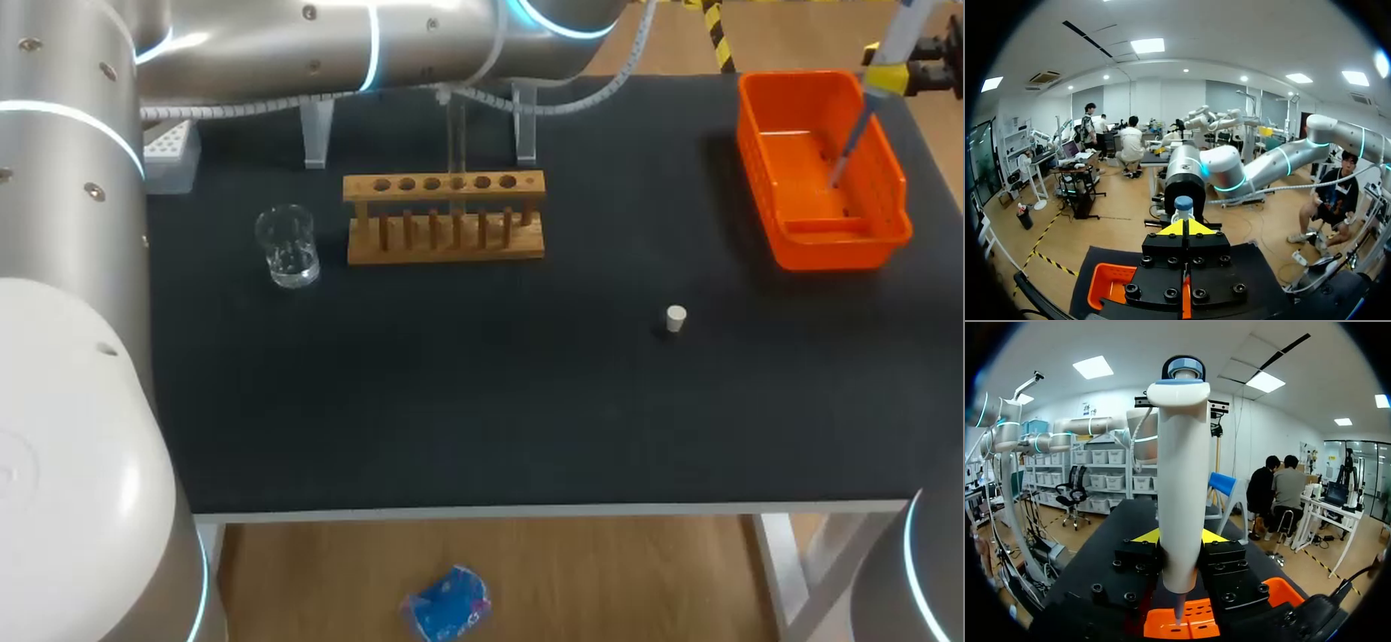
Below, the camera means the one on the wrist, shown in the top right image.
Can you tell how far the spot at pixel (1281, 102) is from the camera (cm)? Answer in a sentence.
The spot at pixel (1281, 102) is at a depth of 476.1 cm.
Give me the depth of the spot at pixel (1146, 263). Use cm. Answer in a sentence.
From the viewpoint of this photo, the spot at pixel (1146, 263) is 6.8 cm away.
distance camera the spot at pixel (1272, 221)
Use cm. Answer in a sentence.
The estimated depth of the spot at pixel (1272, 221) from the camera is 154.6 cm.
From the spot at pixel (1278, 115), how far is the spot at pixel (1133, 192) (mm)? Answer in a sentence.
The segment joining the spot at pixel (1278, 115) and the spot at pixel (1133, 192) has a length of 6317 mm.
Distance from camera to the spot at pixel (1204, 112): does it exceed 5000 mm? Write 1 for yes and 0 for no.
0
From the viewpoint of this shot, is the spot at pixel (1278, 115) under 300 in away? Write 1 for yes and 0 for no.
1
